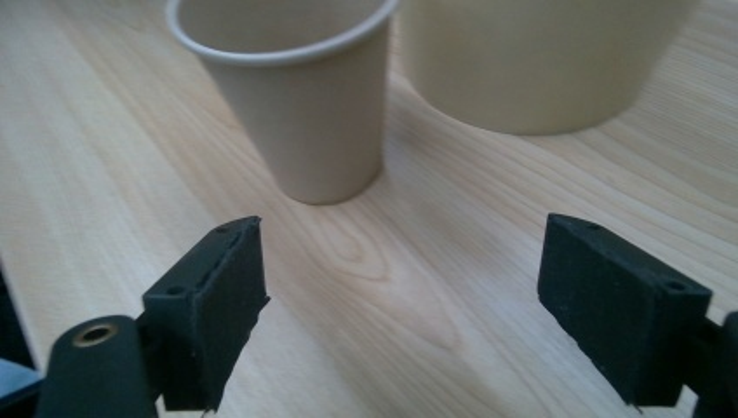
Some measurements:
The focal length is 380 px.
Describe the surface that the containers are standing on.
They are standing on a light surface with a wood-grain pattern.
Between the cup near (x=300, y=94) and the spot at (x=199, y=119), how far is it in inches? Reply in plain English.
The spot at (x=199, y=119) and the cup near (x=300, y=94) sit about 5 inches from each other.
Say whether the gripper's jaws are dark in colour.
Yes, they are dark.
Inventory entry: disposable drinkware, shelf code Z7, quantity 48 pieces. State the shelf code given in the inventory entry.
Z7
Range to the spot at (x=613, y=96) in inches? Reply in plain English.
From where the picture was taken, the spot at (x=613, y=96) is about 7 inches away.
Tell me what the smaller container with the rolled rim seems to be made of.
It seems to be made of paper.
Camera distance of the cup near (x=300, y=94) in inches? Reply in plain English.
The depth of the cup near (x=300, y=94) is 4 inches.
